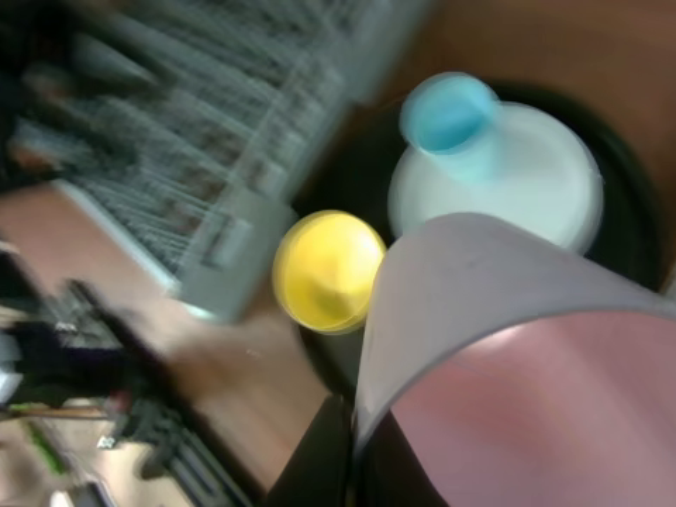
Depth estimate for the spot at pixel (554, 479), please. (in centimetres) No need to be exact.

approximately 11 cm

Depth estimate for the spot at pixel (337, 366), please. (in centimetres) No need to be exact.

approximately 48 cm

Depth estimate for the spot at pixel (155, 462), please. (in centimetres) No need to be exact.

approximately 53 cm

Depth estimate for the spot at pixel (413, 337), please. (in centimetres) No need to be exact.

approximately 8 cm

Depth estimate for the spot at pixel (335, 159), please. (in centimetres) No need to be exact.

approximately 53 cm

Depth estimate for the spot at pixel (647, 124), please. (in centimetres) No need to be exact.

approximately 40 cm

